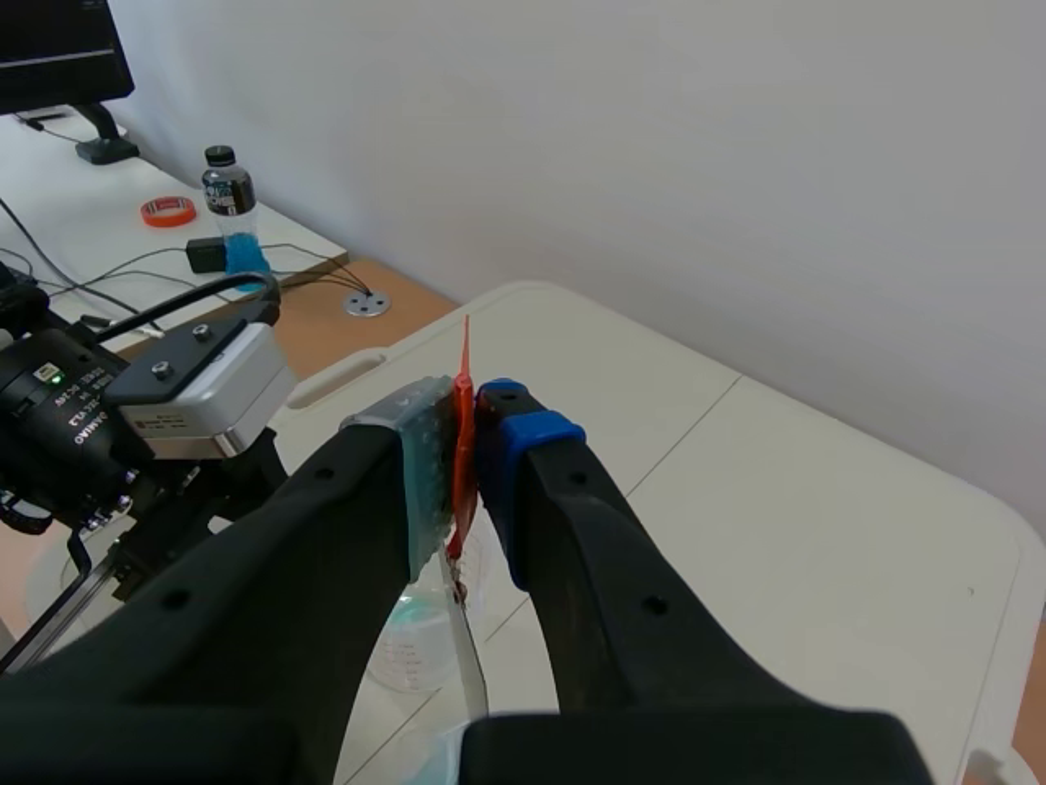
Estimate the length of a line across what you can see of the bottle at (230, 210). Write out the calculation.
Real size ≈ 6.0 cm
Endpoints: (215, 214), (255, 206)
Size in the image = √((255 − 215)² + (214 − 206)²) = 41 px
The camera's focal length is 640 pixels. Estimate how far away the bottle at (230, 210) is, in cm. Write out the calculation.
Distance from the camera = focal length × real size ÷ size in the image = 640 × 6.0 ÷ 41 = 93.7 cm
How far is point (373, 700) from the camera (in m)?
0.370
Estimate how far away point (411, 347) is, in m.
0.623
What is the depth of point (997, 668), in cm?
41.6
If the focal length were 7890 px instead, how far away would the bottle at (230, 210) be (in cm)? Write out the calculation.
Distance from the camera = focal length × real size ÷ size in the image = 7890 × 6.0 ÷ 41 = 1154.6 cm
